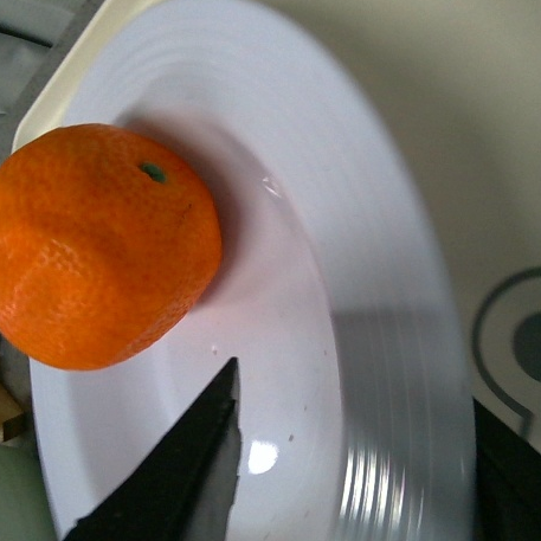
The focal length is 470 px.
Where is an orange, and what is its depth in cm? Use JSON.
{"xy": [95, 232], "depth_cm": 12.6}
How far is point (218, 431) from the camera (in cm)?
7.8
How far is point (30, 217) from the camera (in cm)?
12.6
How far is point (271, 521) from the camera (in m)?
0.159
